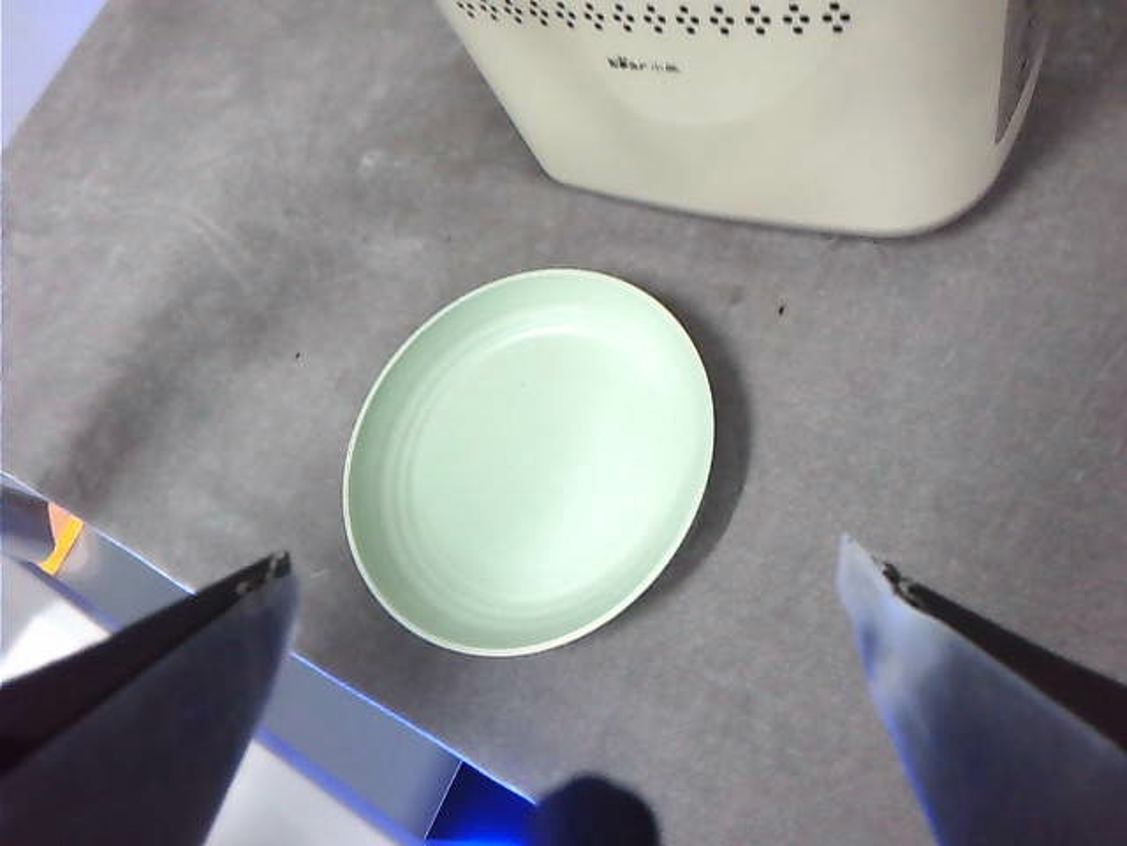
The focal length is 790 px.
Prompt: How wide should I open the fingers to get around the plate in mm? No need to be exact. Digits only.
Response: 196

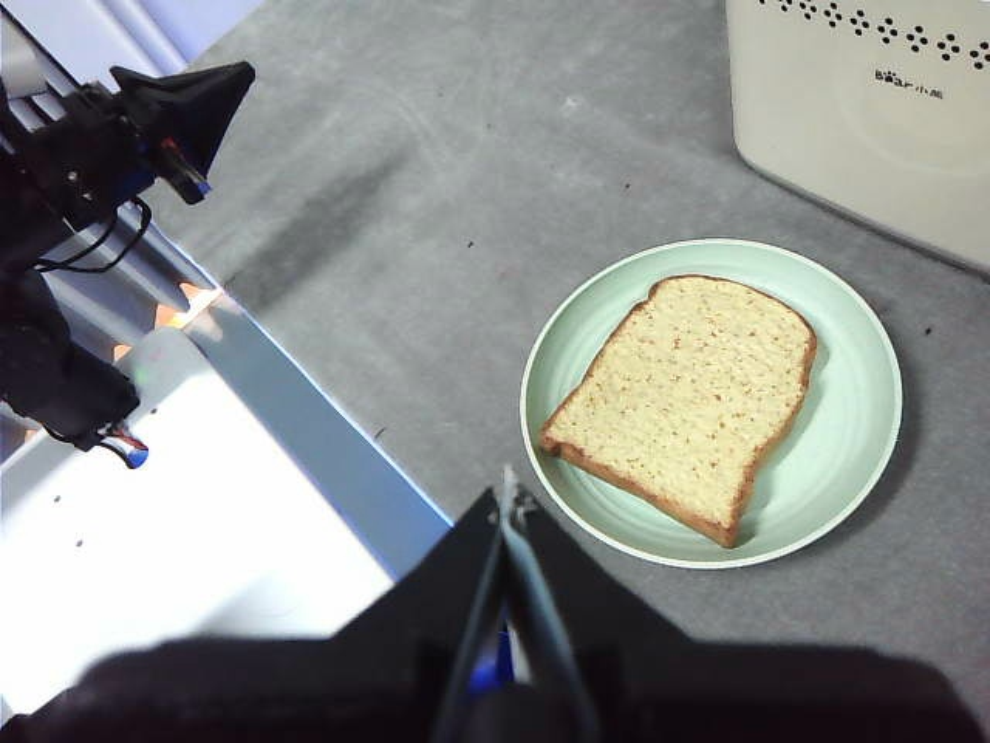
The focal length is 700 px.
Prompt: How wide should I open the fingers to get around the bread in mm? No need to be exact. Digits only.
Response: 108

